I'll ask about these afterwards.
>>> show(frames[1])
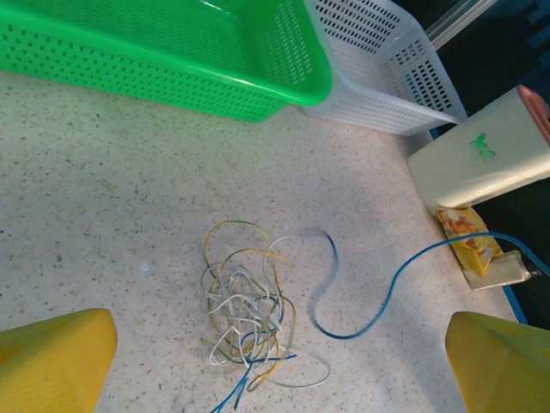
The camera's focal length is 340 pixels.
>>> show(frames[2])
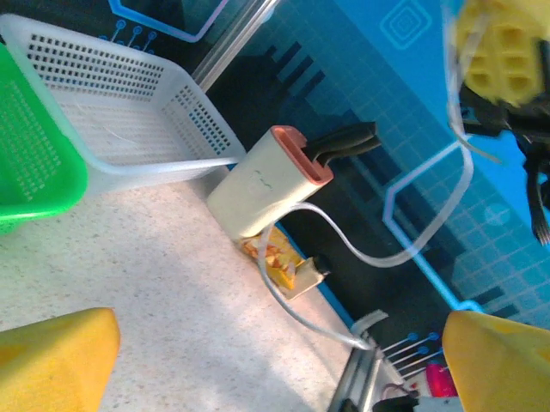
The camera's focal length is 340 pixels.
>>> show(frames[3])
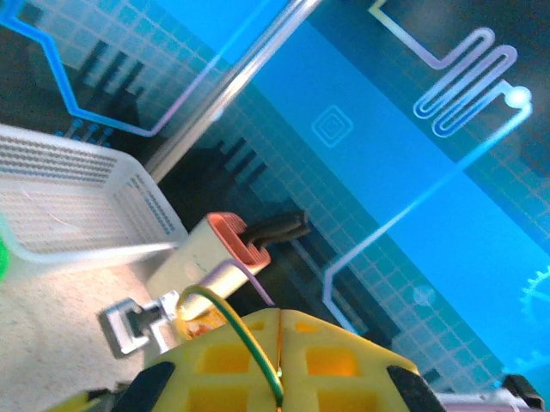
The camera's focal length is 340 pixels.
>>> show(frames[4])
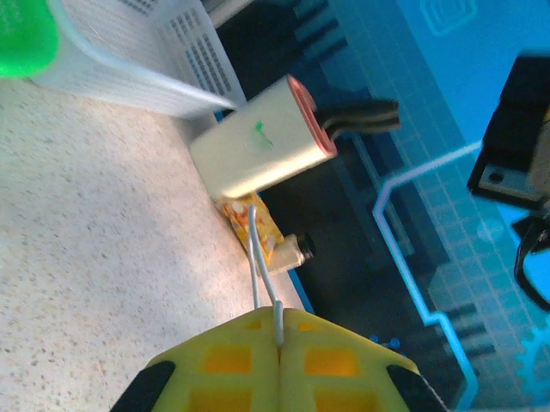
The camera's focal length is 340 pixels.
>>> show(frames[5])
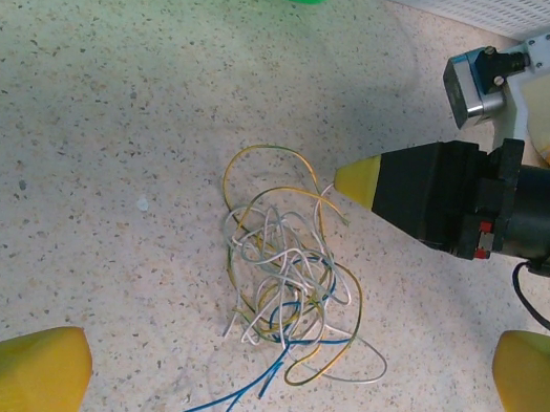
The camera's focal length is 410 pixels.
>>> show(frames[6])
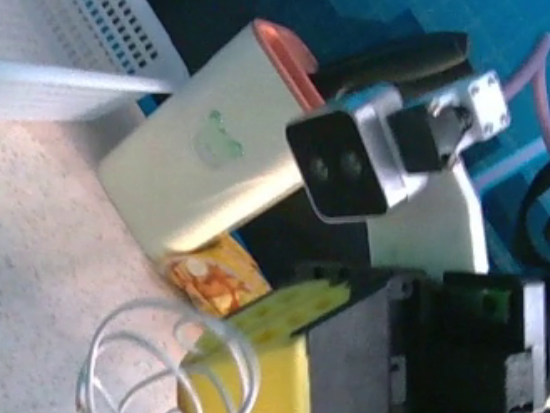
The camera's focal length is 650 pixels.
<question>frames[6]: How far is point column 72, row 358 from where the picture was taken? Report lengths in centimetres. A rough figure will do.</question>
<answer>~44 cm</answer>
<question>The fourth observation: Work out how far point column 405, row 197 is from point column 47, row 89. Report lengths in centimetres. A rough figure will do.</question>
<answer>~59 cm</answer>
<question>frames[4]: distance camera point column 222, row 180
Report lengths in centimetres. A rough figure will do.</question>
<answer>~54 cm</answer>
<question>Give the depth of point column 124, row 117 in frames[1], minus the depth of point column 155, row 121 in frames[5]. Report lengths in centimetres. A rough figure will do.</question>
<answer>7 cm</answer>
